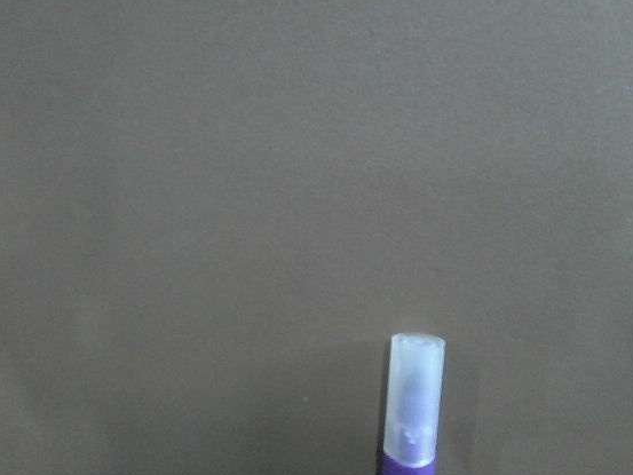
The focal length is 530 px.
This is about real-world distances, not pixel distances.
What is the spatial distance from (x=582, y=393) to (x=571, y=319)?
0.024m

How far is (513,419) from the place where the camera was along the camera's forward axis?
0.532ft

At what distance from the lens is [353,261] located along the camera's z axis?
0.520 feet

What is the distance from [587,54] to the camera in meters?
0.151

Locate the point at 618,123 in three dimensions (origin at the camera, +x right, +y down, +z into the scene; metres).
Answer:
(0.088, -0.033, 0.153)

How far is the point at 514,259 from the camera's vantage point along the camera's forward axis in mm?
157

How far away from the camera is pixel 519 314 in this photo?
0.159 metres

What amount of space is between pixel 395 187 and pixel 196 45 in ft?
0.230

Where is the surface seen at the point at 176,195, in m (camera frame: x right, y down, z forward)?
(-0.041, -0.012, 0.158)

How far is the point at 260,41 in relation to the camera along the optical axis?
15.3cm

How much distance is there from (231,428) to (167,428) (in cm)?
2.0

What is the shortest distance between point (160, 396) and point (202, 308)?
31 mm

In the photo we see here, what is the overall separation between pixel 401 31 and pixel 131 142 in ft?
0.277

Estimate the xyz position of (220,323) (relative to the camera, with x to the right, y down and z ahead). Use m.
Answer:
(-0.029, 0.026, 0.161)

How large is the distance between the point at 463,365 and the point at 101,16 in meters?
0.147

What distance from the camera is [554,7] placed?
0.492ft

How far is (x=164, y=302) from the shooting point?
161 mm

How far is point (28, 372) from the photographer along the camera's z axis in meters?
0.164
